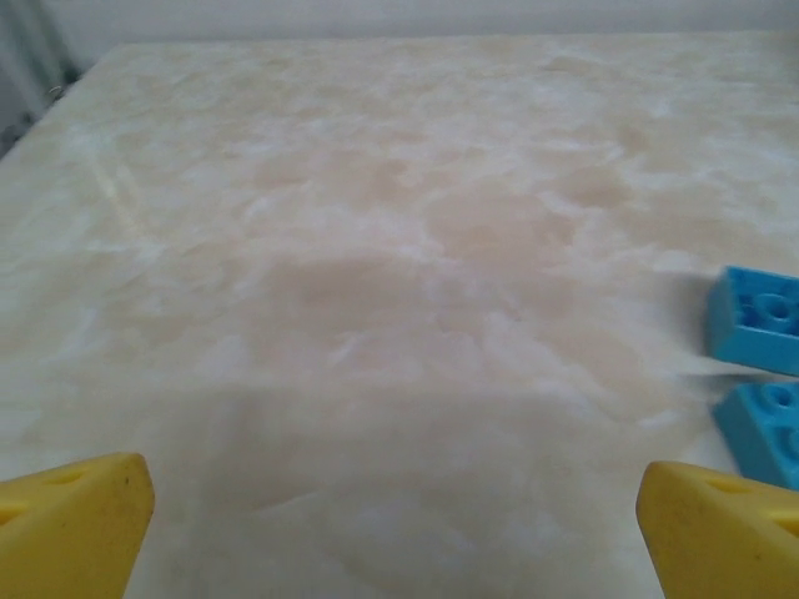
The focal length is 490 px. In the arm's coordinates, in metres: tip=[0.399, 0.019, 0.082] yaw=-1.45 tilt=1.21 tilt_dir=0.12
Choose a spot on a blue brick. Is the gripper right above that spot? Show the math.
Blue brick: pixel (753, 305)
Where the gripper would land: (396, 579)
Error right in the image ≈ 0.132 m
Error up in the image ≈ 0.084 m
Image right, in the arm's axes = (cos(yaw), sin(yaw)) = (cos(-1.45), sin(-1.45)) = (0.121, -0.993)
Image up, in the arm's axes = (-sin(yaw), cos(yaw)) = (0.993, 0.121)
Move = error right × image right + error up × image up = 0.132 × (0.121, -0.993) + 0.084 × (0.993, 0.121) = (0.099, -0.121) m
Goal = tip + move = (0.399, 0.019) + (0.099, -0.121) = (0.498, -0.102) m
Length of the move = √(0.099² + (-0.121)²) = 0.156 m
Lined up (within 0.02 m)? 0.156 ≥ 0.02, so no
